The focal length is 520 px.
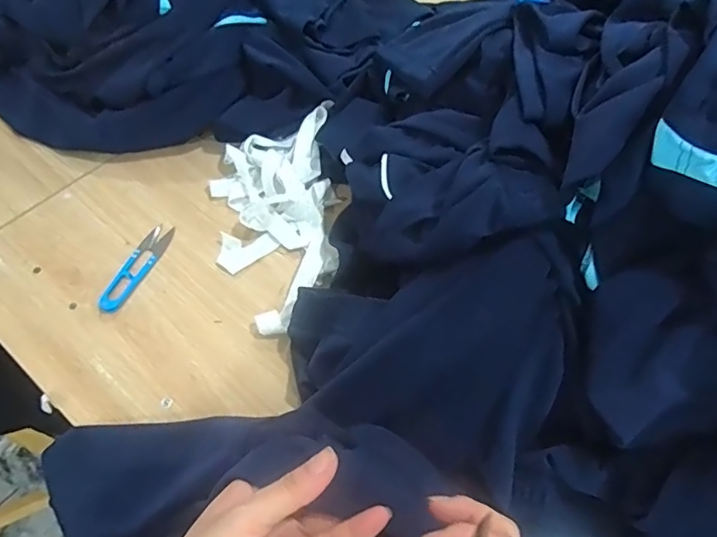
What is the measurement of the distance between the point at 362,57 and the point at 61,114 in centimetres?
39.1

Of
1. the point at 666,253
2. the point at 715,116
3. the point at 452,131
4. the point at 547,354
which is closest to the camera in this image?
the point at 715,116

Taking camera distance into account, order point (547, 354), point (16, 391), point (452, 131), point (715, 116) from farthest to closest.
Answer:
point (16, 391)
point (452, 131)
point (547, 354)
point (715, 116)

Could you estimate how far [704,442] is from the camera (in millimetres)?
379

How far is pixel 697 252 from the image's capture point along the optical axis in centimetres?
37.5

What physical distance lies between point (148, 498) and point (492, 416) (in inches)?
11.75

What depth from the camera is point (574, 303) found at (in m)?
0.426

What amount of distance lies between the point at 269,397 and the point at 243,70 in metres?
0.391

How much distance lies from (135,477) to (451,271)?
0.326 meters

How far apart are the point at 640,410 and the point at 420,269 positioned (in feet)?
0.645

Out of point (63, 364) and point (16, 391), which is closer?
point (63, 364)

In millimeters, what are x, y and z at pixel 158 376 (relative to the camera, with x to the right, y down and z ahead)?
(-199, 107, 518)

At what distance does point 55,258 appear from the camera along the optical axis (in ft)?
1.923

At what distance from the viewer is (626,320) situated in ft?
1.309

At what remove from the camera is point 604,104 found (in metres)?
0.379

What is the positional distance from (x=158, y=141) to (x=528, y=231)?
481 mm

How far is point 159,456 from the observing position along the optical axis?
1.496 ft

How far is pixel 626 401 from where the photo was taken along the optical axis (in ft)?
1.276

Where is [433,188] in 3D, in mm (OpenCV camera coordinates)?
(67, -72, 468)

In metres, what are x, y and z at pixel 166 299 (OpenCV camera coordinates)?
(-0.207, 0.034, 0.562)

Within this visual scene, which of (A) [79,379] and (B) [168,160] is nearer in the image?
(A) [79,379]

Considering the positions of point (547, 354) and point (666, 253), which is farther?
point (547, 354)

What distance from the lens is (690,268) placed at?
0.379 m
